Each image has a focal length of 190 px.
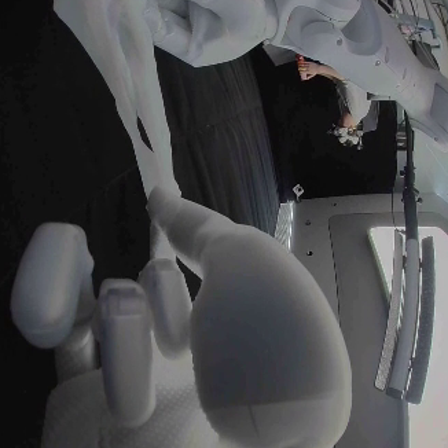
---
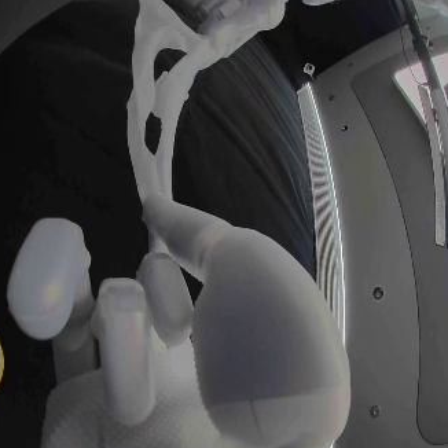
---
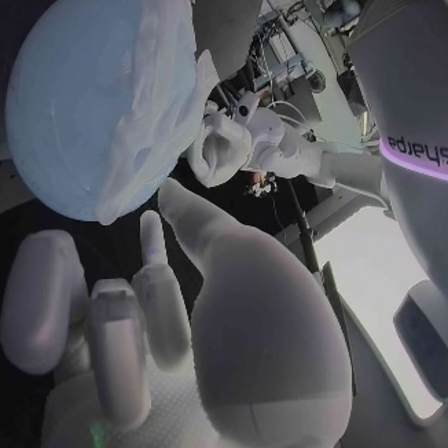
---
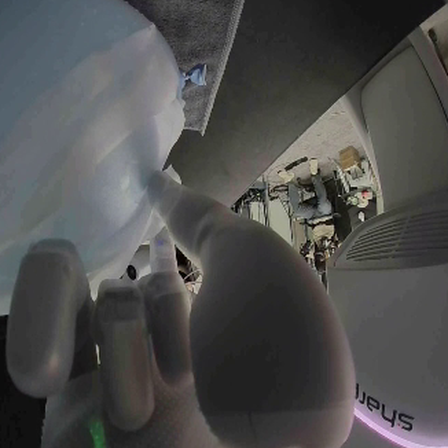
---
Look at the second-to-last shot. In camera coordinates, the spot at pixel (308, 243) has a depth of 0.72 m.
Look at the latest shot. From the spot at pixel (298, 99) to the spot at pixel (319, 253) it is 3.11 m.
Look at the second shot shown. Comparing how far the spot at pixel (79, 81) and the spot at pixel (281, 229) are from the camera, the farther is the spot at pixel (281, 229).
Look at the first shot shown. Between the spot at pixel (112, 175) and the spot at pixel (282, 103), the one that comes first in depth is the spot at pixel (112, 175).
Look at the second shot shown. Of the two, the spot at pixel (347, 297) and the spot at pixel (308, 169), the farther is the spot at pixel (308, 169).
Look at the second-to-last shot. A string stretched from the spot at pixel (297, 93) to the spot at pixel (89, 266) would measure 1.75 m.
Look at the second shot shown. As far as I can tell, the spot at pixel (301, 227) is 1.40 m from the camera.
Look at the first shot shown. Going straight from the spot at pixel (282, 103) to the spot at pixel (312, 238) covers 1.38 m.
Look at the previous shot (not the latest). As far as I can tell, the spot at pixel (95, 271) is 0.69 m from the camera.
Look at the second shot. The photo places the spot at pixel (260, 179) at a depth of 1.04 m.
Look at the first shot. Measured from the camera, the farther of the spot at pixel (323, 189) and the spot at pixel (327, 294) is the spot at pixel (323, 189).
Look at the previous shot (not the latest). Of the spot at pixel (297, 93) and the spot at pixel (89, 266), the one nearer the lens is the spot at pixel (89, 266).
